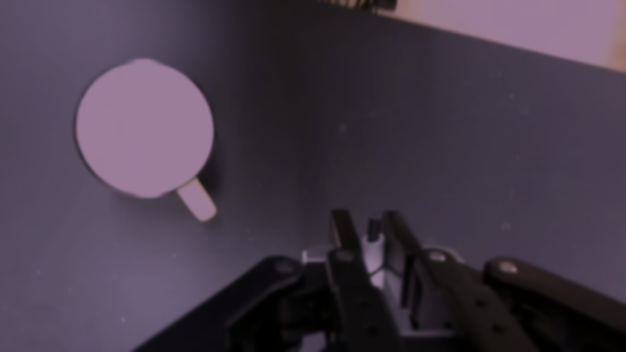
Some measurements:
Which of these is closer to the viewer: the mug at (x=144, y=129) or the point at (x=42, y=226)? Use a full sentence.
The mug at (x=144, y=129) and the point at (x=42, y=226) differ in depth, and the closer of them is the mug at (x=144, y=129).
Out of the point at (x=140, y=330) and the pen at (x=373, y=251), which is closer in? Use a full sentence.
Out of the point at (x=140, y=330) and the pen at (x=373, y=251), closest to the camera is the pen at (x=373, y=251).
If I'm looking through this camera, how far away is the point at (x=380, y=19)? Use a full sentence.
Seen from the camera, the point at (x=380, y=19) lies at a depth of 0.434 m.
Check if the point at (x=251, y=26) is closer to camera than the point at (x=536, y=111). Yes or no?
Yes.
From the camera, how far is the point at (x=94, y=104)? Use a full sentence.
The camera is separated from the point at (x=94, y=104) by 0.288 m.
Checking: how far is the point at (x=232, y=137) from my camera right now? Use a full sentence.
The image puts the point at (x=232, y=137) at a depth of 0.393 m.
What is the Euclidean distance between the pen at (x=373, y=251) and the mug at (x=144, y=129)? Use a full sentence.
As the crow flies, the pen at (x=373, y=251) to the mug at (x=144, y=129) is 0.208 m.
